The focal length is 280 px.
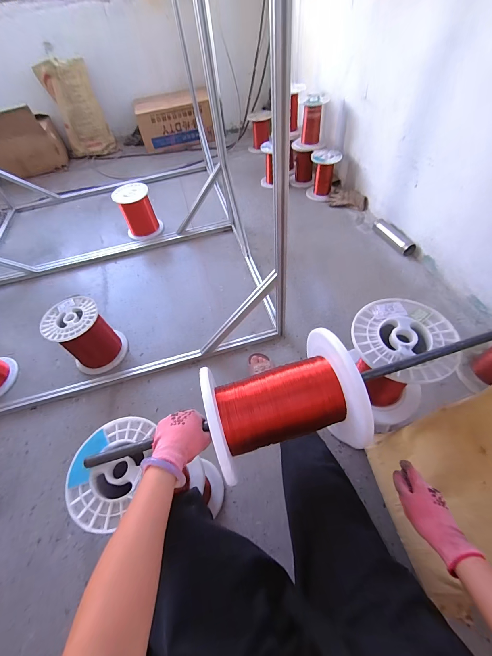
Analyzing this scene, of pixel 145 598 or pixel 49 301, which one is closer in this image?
pixel 145 598

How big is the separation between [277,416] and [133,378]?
796 mm

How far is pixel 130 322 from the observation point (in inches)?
48.21

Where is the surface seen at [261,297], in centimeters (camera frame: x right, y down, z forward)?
(5.2, -10.1, 90.2)

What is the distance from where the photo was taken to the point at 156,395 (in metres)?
1.011

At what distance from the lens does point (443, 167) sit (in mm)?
1027

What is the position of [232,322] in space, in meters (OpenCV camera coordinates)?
(-0.048, -0.017, 0.947)

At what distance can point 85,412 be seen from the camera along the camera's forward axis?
0.993m

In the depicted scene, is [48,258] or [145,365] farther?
[48,258]

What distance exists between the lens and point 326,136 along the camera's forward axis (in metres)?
1.677

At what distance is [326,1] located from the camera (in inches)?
54.12

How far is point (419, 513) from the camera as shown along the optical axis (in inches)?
16.65

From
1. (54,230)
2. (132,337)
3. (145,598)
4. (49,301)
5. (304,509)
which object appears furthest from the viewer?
(54,230)

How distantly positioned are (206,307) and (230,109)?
1740 millimetres

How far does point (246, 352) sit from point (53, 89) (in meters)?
2.477

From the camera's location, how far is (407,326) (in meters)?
0.570

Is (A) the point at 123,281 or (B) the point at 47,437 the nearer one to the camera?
(B) the point at 47,437

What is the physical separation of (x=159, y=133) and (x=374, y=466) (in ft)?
8.528

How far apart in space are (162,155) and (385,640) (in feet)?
8.541

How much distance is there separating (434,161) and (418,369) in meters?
0.977

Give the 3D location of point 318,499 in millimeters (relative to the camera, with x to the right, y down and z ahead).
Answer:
(132, 311, 500)

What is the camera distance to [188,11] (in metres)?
1.410

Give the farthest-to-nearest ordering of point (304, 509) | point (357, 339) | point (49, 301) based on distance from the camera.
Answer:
point (49, 301), point (357, 339), point (304, 509)
